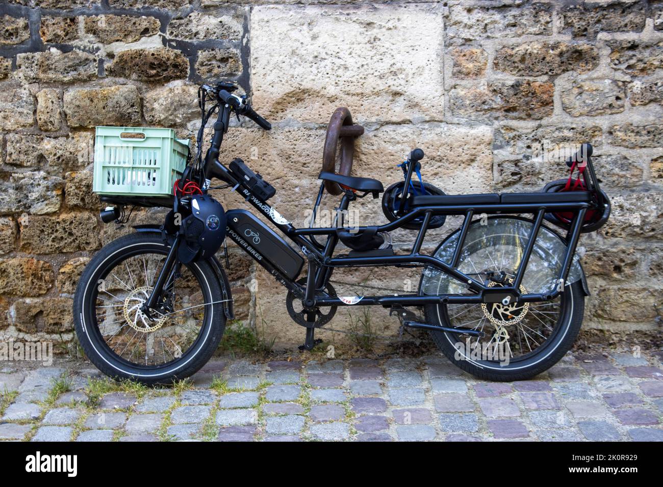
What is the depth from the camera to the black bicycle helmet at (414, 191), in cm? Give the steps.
Opposite edges: (383, 195), (445, 194)
True span across the view: about 32.8 cm
Apparent span = sqrt((445 - 383)^2 + (195 - 194)^2) = 62 px
Focal length: about 730 px
Distance = focal length * true span / apparent span = 730 * 32.8 / 62 = 386.2 cm
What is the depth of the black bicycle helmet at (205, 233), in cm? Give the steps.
Opposite edges: (204, 194), (195, 261)
True span across the view: about 34.1 cm
Apparent span = sqrt((204 - 195)^2 + (261 - 194)^2) = 68 px
Distance = focal length * true span / apparent span = 730 * 34.1 / 68 = 366.1 cm
